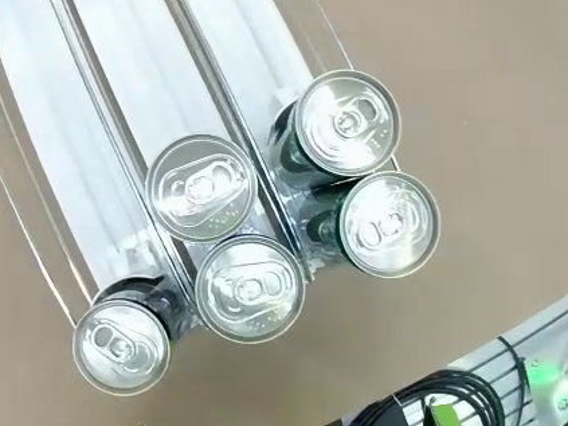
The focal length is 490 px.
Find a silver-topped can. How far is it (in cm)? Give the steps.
Pixel: (377, 221)
Opposite edges: (362, 180), (386, 277)
Apparent size = √((386 − 362)² + (277 − 180)²) = 100 px
Real size ≈ 4.8 cm
Depth = focal length × real size / apparent size = 490 × 4.8 / 100 = 23.5 cm
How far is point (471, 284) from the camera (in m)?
0.379
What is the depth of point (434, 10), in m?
0.345
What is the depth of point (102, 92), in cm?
33.5
